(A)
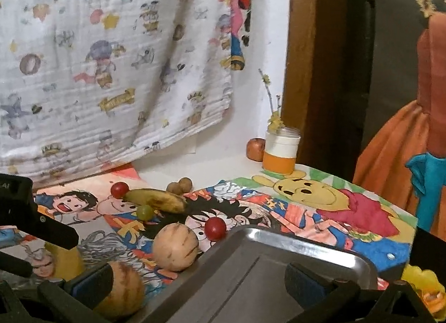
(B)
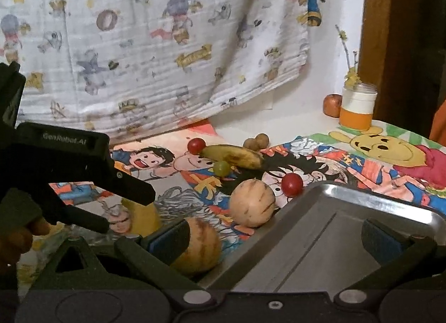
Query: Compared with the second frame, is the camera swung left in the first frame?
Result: No
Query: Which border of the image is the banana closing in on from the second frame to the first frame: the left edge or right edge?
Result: Left edge
